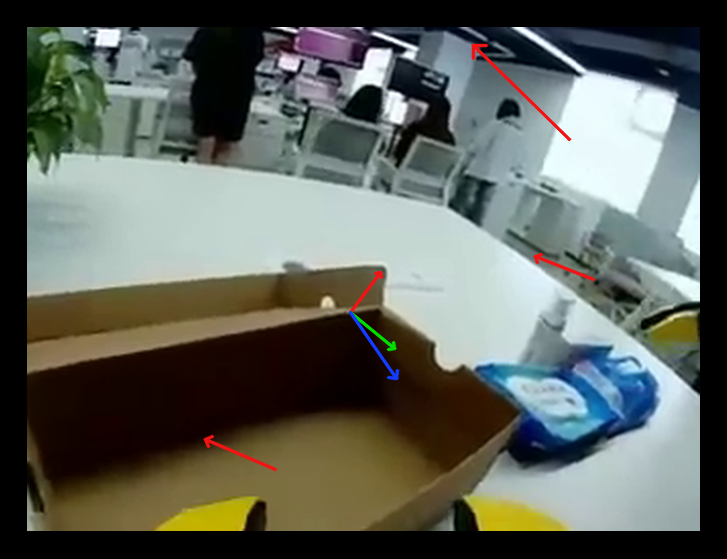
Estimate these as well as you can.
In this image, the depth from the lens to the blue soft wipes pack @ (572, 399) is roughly 0.421 metres.
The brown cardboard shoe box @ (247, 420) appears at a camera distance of 0.311 metres.
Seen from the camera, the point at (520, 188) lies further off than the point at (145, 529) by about 3.949 metres.
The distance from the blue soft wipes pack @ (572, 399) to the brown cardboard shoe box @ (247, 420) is 0.341 metres.
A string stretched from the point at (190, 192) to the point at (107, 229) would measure 0.269 metres.
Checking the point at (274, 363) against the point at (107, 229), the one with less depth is the point at (274, 363).
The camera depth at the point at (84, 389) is 0.205 metres.
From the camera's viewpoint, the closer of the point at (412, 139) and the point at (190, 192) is the point at (190, 192).
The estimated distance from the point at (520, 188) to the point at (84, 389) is 4.436 metres.
